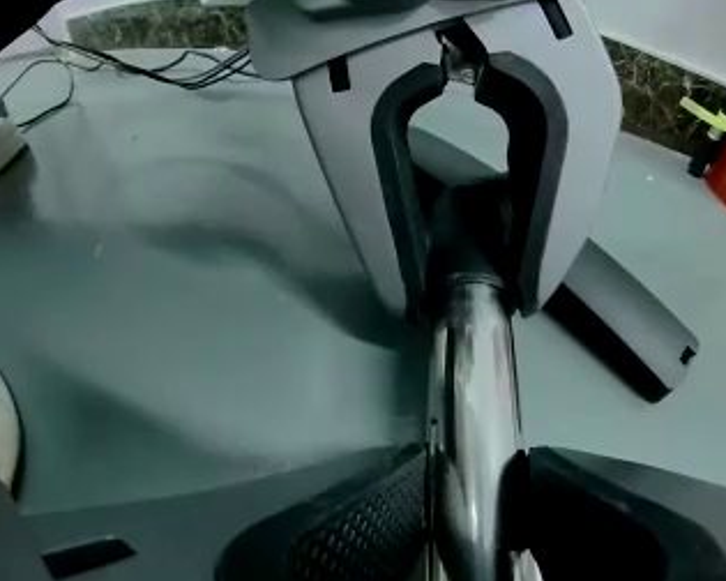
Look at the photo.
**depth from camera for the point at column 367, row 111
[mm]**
105 mm from the camera.

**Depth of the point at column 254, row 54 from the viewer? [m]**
Its depth is about 0.11 m.

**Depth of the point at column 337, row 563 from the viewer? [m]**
Roughly 0.07 m from the viewpoint.

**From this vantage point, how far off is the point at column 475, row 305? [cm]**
The point at column 475, row 305 sits about 12 cm away.

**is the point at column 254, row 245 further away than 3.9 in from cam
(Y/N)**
Y

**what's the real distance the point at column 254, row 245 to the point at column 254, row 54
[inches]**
About 5 in, straight-line.

